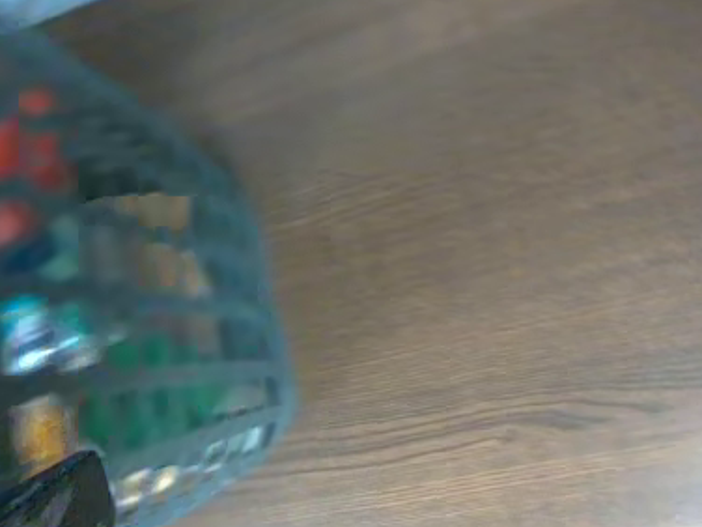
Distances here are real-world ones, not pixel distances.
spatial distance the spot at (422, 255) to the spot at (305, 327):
0.100 m
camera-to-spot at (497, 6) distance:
0.413 m
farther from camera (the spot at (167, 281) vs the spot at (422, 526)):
The spot at (422, 526)
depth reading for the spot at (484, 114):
0.408 m
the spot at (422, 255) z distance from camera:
0.414 m
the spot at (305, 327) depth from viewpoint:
0.441 m
